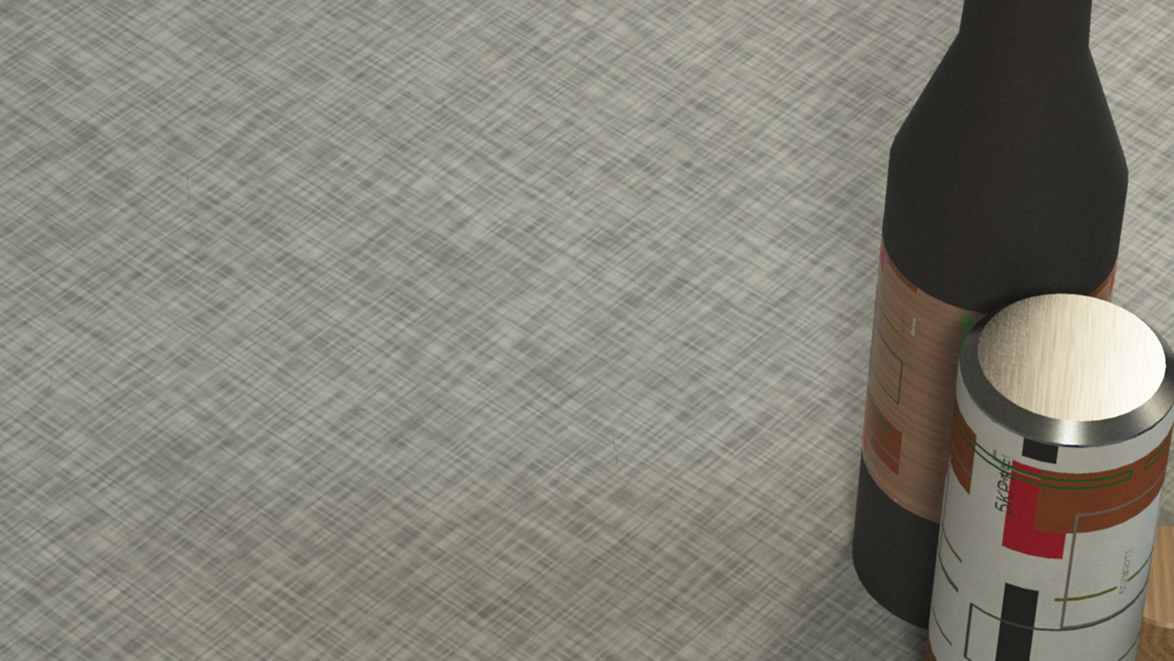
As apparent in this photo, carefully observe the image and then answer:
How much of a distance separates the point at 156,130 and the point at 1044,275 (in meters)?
0.337

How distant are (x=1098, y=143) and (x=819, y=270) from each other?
8.25 inches

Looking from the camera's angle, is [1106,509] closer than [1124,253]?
Yes

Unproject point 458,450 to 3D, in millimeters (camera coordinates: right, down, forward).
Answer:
(-36, 33, 1229)

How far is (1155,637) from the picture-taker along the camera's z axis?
1.159 meters

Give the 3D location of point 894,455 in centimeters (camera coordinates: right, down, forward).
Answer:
(8.0, 3.3, 115.2)

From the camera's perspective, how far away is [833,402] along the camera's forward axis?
4.094 feet

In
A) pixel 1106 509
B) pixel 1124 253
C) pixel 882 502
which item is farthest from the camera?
pixel 1124 253

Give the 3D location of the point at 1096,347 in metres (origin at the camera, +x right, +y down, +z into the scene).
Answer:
(0.122, 0.004, 1.068)

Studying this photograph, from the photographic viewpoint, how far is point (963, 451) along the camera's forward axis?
1.073 meters

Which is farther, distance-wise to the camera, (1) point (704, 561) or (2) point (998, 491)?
(1) point (704, 561)

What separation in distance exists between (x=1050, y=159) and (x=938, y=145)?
0.092ft

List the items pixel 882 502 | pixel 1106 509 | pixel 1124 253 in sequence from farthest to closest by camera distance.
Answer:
pixel 1124 253, pixel 882 502, pixel 1106 509

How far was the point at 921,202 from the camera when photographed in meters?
1.096

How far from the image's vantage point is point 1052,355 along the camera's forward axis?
3.497 feet

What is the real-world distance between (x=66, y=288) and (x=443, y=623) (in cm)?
17.1

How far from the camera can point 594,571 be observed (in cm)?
119.6

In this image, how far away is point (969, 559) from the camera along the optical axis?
1089 mm

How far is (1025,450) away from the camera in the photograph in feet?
3.457

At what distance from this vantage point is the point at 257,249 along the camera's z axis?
4.229ft

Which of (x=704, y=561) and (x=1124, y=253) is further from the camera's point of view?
(x=1124, y=253)

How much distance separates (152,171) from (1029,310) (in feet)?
1.104

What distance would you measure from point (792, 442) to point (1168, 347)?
18.4cm
